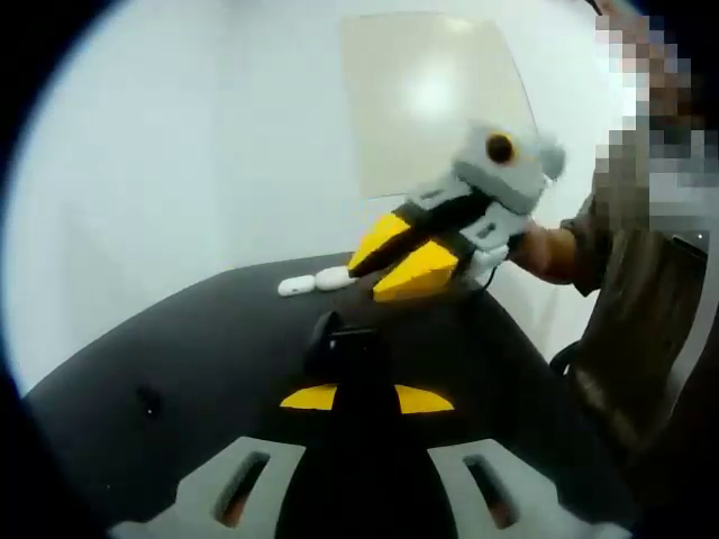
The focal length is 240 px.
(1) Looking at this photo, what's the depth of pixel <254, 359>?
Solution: around 17.7 centimetres
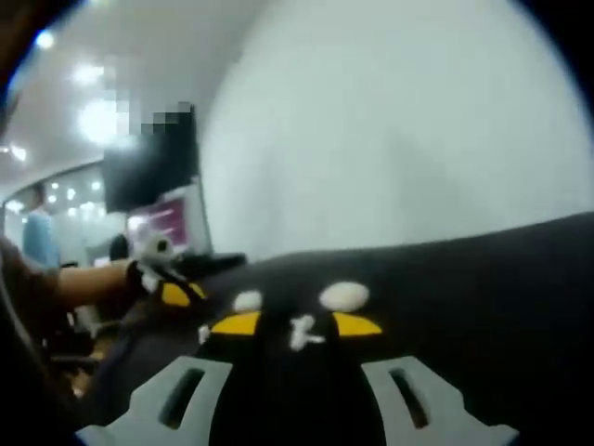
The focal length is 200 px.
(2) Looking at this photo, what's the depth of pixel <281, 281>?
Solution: around 43.3 centimetres
